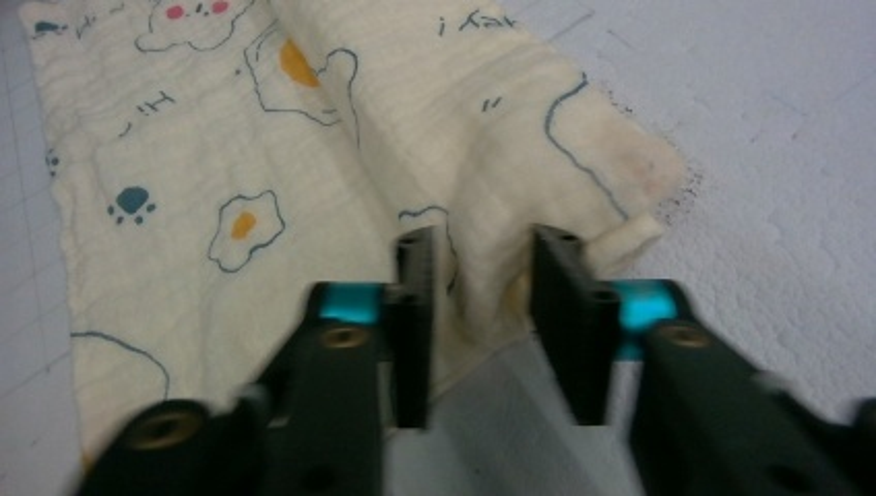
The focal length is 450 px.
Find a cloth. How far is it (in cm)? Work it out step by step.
Position in the image: (277, 131)
Endpoints: (62, 228), (663, 141)
Apparent span = sqrt((663 - 62)^2 + (228 - 141)^2) = 607 px
Physical span: about 20.7 cm
Distance = focal length * physical span / apparent span = 450 * 20.7 / 607 = 15.3 cm
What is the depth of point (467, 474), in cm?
10.2
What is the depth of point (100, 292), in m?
0.147
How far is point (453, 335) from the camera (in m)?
0.099
